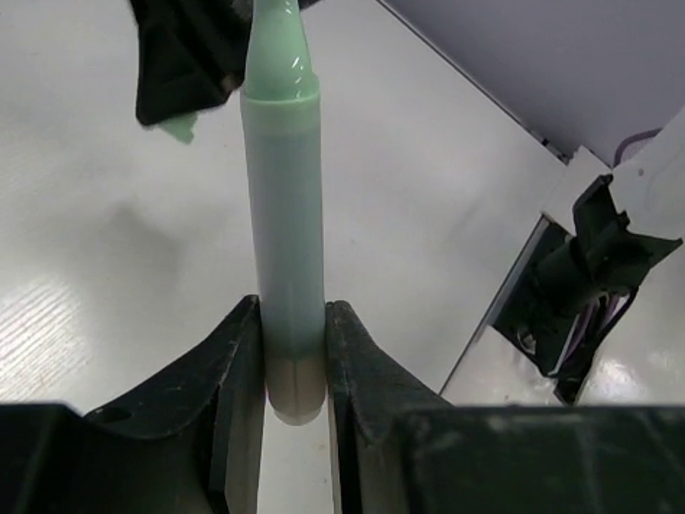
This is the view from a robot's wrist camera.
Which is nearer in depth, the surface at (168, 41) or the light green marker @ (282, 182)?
It looks like the light green marker @ (282, 182) is nearer.
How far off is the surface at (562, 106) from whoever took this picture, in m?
0.785 metres, roughly.
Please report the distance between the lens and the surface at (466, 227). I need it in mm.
The camera is 610 millimetres from the surface at (466, 227).
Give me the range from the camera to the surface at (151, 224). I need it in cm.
Maybe 43.7 centimetres.
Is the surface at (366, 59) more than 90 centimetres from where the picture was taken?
No.
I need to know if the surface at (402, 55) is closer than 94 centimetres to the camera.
Yes.
